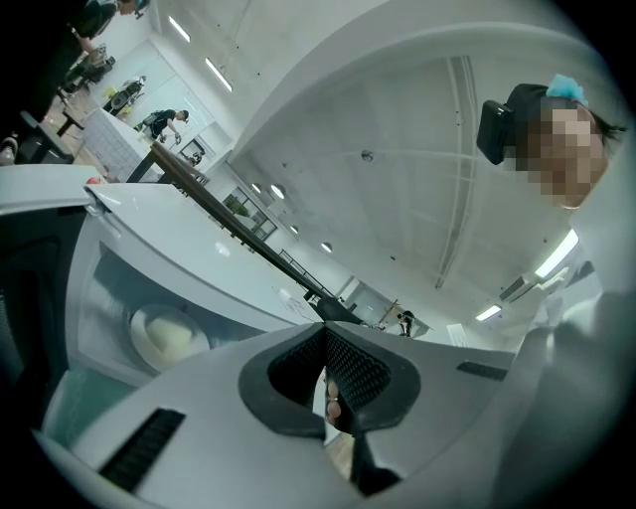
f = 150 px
Where along the depth axis is point (397, 152), counting from the camera? Answer: 179cm
For this image, determine the depth of point (323, 262). Answer: 567cm
If I'm looking through this camera, how far away is point (424, 138)? Answer: 139cm
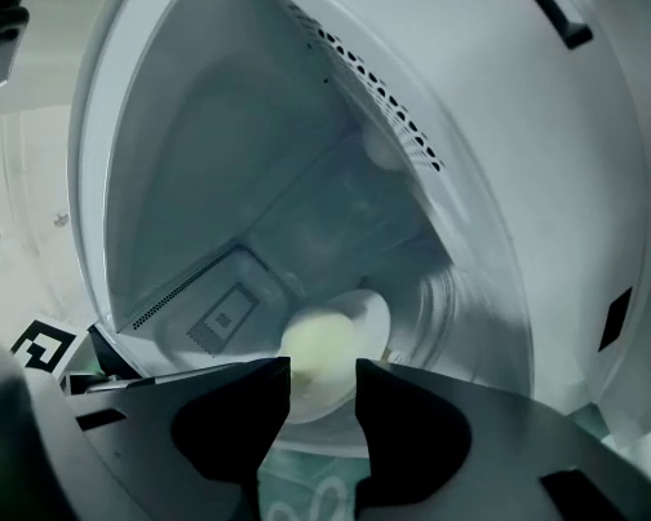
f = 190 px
Where along the depth axis is point (278, 269), counting from the camera? Answer: 38cm
For this image, determine the depth of point (355, 131). Answer: 23cm
If I'm looking through this camera, how far away is point (184, 326)? Answer: 23cm
